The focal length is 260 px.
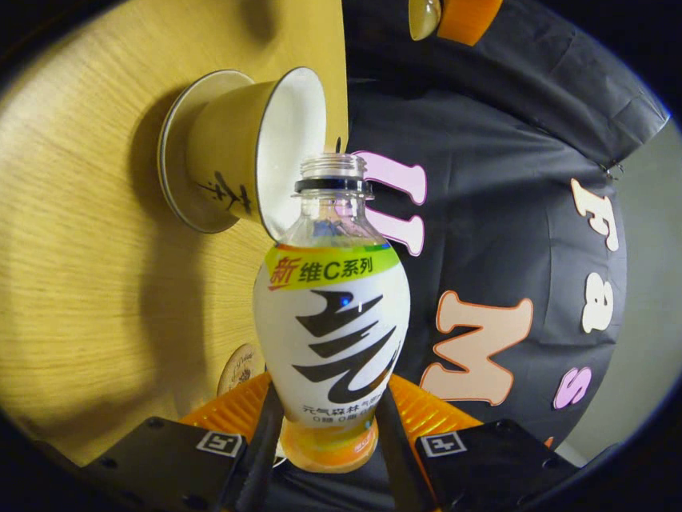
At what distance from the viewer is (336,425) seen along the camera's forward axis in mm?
95

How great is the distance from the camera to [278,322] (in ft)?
0.273

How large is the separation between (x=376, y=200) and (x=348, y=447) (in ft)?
2.399

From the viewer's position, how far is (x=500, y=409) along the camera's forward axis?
55.0 centimetres

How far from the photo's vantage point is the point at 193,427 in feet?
0.202

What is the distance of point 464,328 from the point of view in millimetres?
617

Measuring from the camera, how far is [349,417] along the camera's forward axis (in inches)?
3.71

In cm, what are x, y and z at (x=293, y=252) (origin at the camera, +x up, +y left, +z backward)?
(0.1, 1.6, -8.6)

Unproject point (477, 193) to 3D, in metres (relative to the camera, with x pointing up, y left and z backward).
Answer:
(0.233, -0.449, -0.728)

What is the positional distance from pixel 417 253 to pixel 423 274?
0.237 ft

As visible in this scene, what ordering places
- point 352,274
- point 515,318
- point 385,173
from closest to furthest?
1. point 352,274
2. point 515,318
3. point 385,173

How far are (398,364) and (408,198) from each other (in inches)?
21.90

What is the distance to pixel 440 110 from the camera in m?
0.687

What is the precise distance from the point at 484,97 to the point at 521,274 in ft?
2.264

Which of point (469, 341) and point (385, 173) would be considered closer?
point (469, 341)

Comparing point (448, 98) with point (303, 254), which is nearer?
point (303, 254)

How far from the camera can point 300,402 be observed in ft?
0.305

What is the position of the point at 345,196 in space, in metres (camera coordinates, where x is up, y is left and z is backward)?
(0.026, -0.002, -0.096)

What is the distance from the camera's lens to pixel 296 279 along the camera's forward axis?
0.081 metres

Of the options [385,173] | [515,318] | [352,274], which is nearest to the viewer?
[352,274]

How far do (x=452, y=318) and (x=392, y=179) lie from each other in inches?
19.38

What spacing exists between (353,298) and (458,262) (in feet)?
2.275

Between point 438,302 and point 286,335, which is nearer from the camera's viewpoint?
point 286,335
